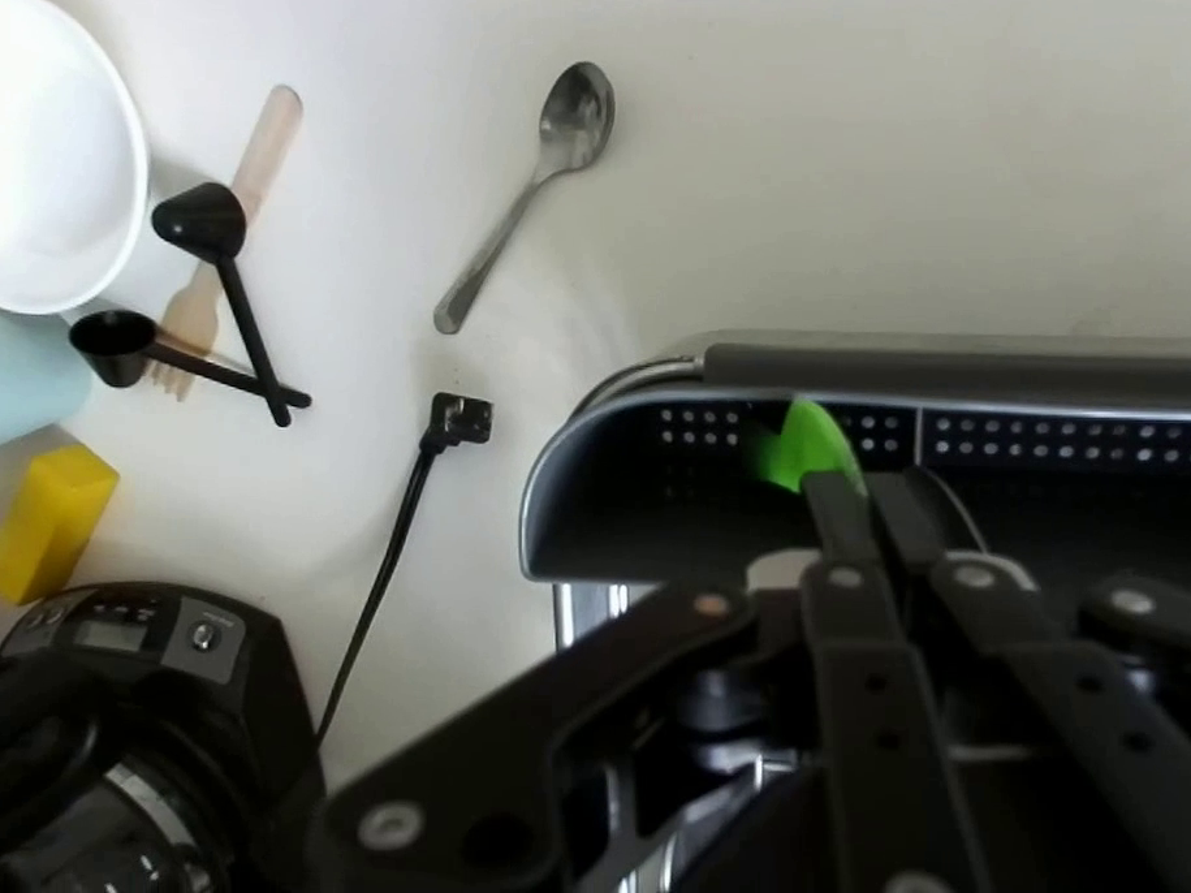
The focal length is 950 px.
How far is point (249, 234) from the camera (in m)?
0.44
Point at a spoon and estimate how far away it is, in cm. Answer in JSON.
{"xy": [575, 120], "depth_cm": 37.8}
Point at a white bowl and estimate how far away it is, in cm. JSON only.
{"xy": [14, 133], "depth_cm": 44.7}
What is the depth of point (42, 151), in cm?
44.9
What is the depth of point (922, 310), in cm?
36.9
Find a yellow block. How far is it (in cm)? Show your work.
Pixel: (67, 487)
Opposite edges: (10, 600), (86, 448)
Size in pixels = √((86 - 10)² + (600 - 448)²) = 170 px
True size ≈ 9.0 cm
Depth = focal length · true size / size in pixels = 950 · 9.0 / 170 = 50.3 cm
